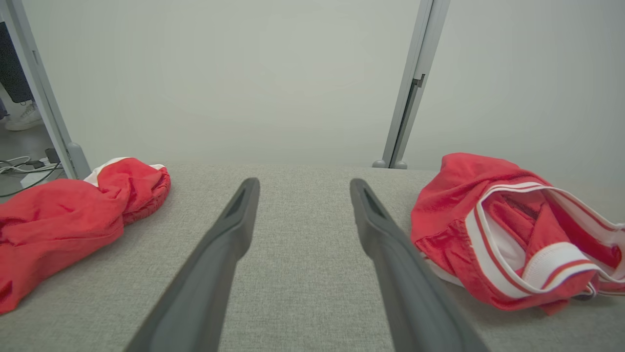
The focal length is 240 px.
- Pixel 417,50 vs the red cloth at pixel 63,215: is the first one nearer the camera?
- nope
- Less than 100 mm from the camera: is that where pixel 169,222 is?
- nope
- How far is the red cloth at pixel 63,215 from the garment at pixel 448,195? Answer in mm.
- 371 mm
- What's the z-distance of the garment at pixel 448,195 from the camera? Answer in mm.
- 247 mm
- What's the camera depth reading for pixel 103,235? Answer in mm.
- 216 mm
- how far away is pixel 84,332 from the camera in this shot
Answer in mm.
- 173 mm
- Tell me how far it is between pixel 103,235 and pixel 248,326. Answer in mm.
- 160 mm
